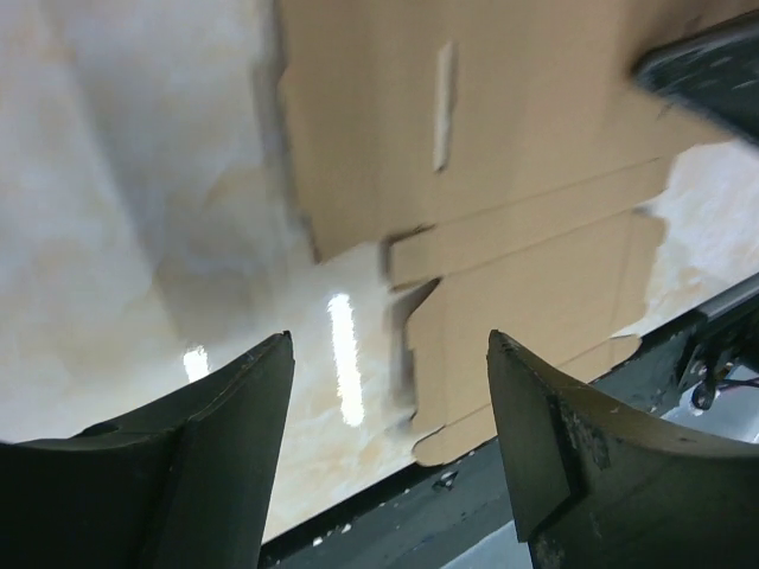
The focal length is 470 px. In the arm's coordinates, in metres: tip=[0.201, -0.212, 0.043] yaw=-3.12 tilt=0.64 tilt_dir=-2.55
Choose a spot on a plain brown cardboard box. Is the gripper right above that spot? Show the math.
Plain brown cardboard box: at (534, 237)
Going straight down, the gripper lands at: (344, 300)
Gap right in the picture ≈ 0.094 m
Gap up in the picture ≈ 0.004 m
Picture right, in the arm's axes = (cos(yaw), sin(yaw)) = (cos(-3.12), sin(-3.12)) = (-1.000, -0.022)
Picture up, in the arm's axes = (-sin(yaw), cos(yaw)) = (0.022, -1.000)
Move = gap right × picture right + gap up × picture up = 0.094 × (-1.000, -0.022) + 0.004 × (0.022, -1.000) = (-0.094, -0.006) m
Goal = tip + move = (0.201, -0.212) + (-0.094, -0.006) = (0.107, -0.218) m
Length of the move = √((-0.094)² + (-0.006)²) = 0.094 m
Lined up (within 0.02 m)? 0.094 ≥ 0.02, so no
